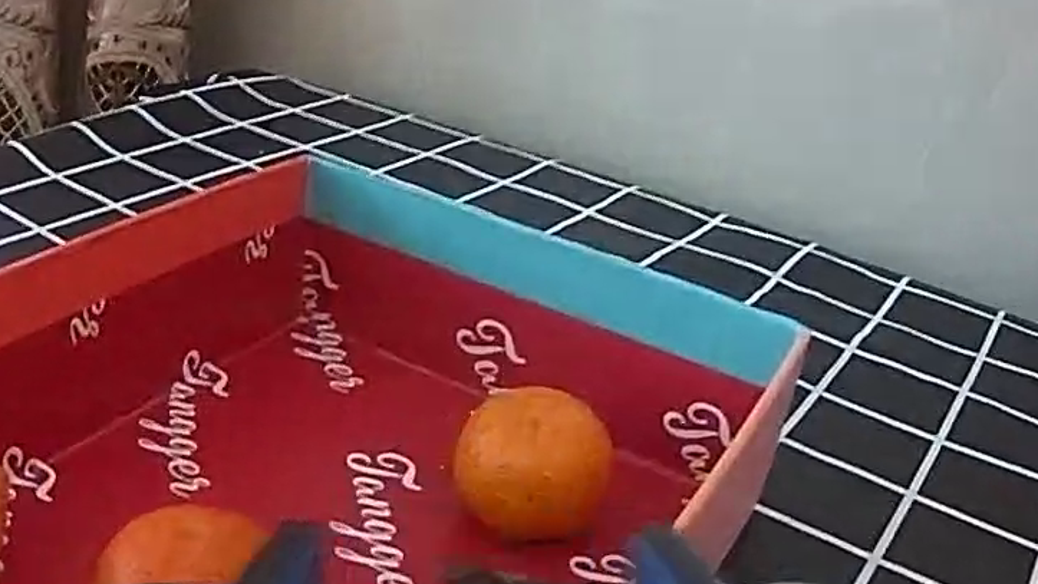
Considering only the vertical axis of the image, is the box near x=276, y=346 down or up from the orange near x=531, y=449?
=> up
In the wrist camera image, does the orange near x=531, y=449 need to be moved right or left to be at the box near x=276, y=346?
=> left
Looking at this image, is the orange near x=531, y=449 narrow enough for a gripper whose fingers open to 2 cm?
=> no
